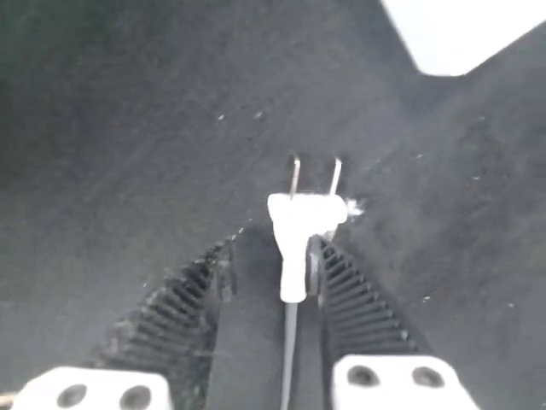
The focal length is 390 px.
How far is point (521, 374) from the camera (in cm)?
14.7
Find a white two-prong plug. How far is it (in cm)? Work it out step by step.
Location: (300, 215)
Edge pixels: (274, 233), (337, 224)
Apparent span = sqrt((337 - 274)**2 + (233 - 224)**2) = 64 px
Actual span ~ 2.0 cm
Depth = focal length * actual span / apparent span = 390 * 2.0 / 64 = 12.2 cm
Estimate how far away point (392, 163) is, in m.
0.115
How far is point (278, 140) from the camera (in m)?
0.112
